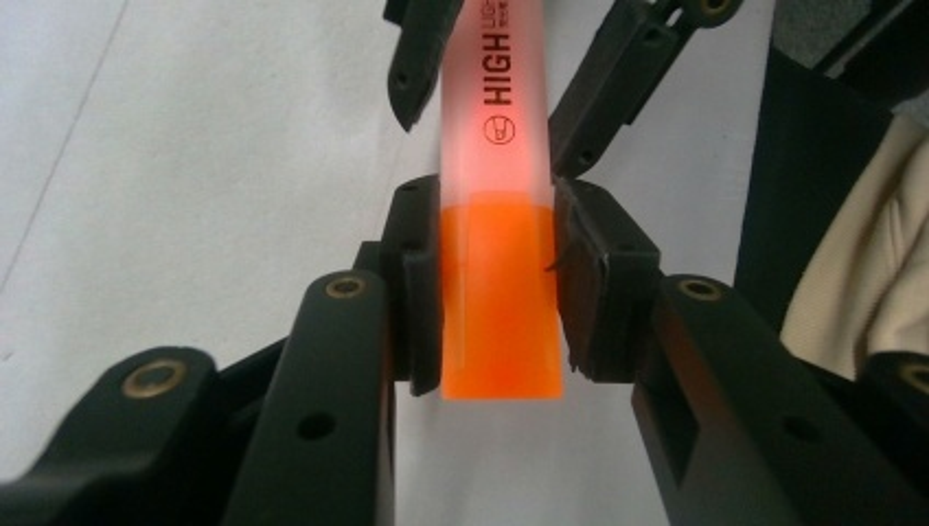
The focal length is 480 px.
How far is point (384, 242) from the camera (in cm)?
7.6
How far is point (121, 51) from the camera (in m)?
0.138
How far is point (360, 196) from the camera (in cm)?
13.8
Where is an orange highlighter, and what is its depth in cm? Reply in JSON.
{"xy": [500, 336], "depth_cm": 8.3}
